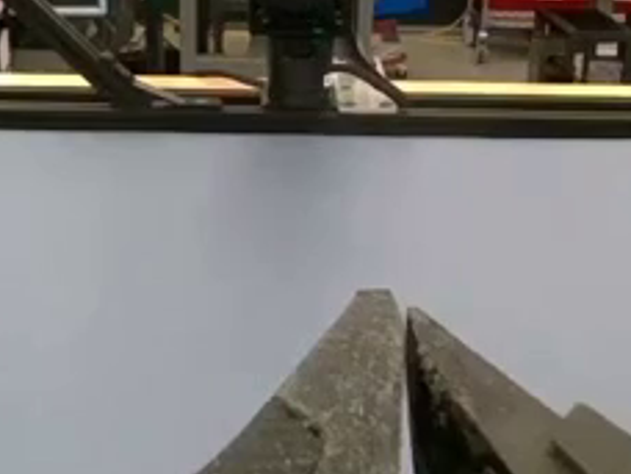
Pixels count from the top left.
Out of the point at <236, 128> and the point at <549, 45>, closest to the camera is the point at <236, 128>.
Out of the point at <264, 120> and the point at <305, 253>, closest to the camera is the point at <305, 253>.
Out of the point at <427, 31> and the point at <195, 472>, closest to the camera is the point at <195, 472>.
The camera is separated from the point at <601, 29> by 102.1 inches.
